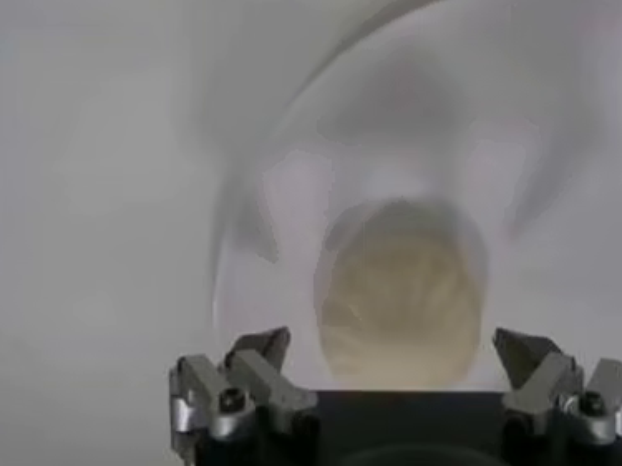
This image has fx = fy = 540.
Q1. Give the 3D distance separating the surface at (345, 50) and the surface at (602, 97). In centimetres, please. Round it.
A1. 13

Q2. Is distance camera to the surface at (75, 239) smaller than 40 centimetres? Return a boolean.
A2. True

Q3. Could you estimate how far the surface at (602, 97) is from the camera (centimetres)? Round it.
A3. 25

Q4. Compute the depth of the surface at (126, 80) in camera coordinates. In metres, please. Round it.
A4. 0.28

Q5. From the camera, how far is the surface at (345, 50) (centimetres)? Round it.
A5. 27

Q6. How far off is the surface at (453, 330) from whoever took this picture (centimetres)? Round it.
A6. 27

